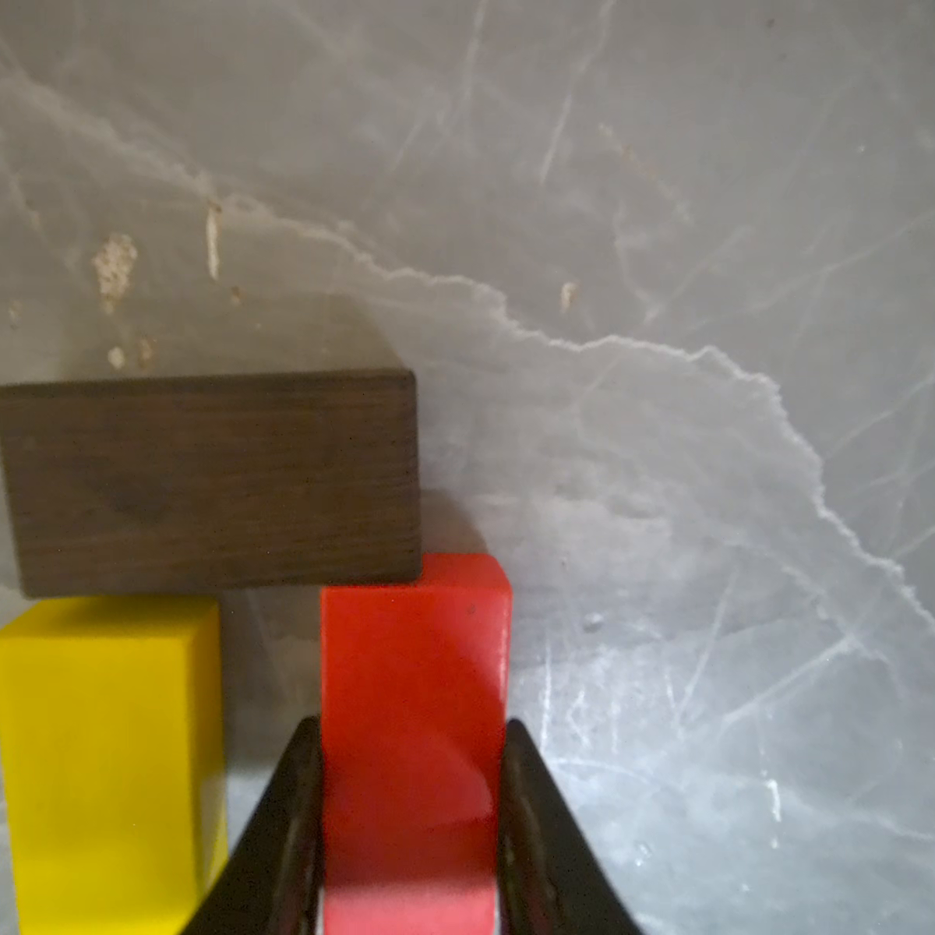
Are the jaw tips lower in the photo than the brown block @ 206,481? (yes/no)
Yes.
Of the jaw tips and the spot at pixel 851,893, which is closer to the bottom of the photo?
The spot at pixel 851,893.
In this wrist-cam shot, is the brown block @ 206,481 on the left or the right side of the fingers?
left
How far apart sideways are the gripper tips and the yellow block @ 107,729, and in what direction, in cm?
left by 4.5
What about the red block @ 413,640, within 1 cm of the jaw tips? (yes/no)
No.
